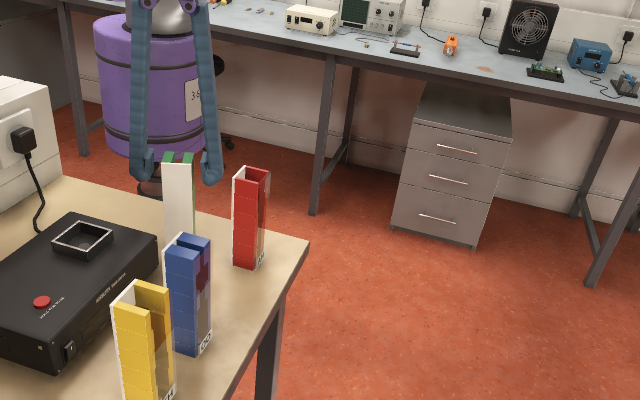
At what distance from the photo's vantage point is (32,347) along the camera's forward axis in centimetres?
62.4

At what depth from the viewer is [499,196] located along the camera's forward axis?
2935 millimetres

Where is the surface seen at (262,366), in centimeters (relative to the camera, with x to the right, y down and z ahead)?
(-12.1, 35.2, 109.2)

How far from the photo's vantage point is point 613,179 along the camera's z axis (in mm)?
2724

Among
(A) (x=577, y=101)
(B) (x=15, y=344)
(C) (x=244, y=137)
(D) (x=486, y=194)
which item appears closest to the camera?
(B) (x=15, y=344)

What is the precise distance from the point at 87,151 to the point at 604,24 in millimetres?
2657

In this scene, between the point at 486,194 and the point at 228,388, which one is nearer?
the point at 228,388

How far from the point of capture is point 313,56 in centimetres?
218.0

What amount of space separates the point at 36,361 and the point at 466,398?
1461mm

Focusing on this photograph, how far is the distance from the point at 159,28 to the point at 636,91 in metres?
1.73

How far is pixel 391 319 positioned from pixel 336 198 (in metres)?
0.89

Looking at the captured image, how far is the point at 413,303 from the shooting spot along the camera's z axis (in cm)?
210.8

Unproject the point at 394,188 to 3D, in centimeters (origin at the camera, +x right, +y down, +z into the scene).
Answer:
(41.8, -6.5, 290.2)

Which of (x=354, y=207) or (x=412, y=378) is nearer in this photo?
(x=412, y=378)

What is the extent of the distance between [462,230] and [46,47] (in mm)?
2614

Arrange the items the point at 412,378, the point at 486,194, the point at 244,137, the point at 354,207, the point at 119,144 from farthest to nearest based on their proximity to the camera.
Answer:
the point at 244,137, the point at 354,207, the point at 486,194, the point at 412,378, the point at 119,144

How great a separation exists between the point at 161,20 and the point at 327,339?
3.956 ft

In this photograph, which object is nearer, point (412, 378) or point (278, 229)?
point (412, 378)

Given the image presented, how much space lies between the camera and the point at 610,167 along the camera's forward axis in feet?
8.86

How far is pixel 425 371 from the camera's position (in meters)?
1.81

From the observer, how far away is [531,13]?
2179mm

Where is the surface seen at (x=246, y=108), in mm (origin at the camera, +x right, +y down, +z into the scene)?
(-447, -557, 3147)

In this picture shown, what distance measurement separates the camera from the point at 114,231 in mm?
804
